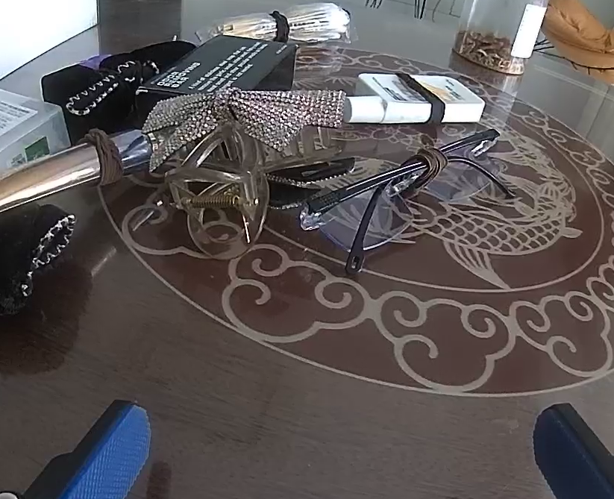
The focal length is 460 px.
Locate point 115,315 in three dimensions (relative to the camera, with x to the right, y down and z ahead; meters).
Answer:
(-0.071, 0.023, 0.159)

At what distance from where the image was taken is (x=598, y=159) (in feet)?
1.009

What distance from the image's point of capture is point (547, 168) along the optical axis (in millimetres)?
278

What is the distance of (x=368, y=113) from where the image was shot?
277 millimetres

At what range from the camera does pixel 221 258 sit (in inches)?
7.28

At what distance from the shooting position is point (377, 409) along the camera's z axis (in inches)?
5.61

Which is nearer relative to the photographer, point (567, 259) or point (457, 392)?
point (457, 392)

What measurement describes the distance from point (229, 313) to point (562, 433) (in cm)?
11.8

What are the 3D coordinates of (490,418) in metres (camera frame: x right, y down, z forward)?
(0.063, 0.058, 0.142)

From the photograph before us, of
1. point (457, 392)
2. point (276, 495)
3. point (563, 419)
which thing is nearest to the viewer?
point (563, 419)

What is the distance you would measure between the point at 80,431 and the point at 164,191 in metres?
0.124

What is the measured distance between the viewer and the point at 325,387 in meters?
0.147

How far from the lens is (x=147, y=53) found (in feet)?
0.839

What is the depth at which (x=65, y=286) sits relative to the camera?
16.6 cm

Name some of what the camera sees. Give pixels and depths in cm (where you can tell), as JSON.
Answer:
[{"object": "rhinestone bow", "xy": [248, 111], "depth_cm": 16.6}, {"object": "white box", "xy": [419, 101], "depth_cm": 28.5}, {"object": "clear jar", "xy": [503, 16]}, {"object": "black carton", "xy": [226, 70], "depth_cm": 24.3}, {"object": "dark glossy table", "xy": [480, 432], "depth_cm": 13.7}]

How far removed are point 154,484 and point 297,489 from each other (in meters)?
0.042

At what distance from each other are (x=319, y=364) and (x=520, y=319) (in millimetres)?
88

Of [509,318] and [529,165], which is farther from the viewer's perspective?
[529,165]
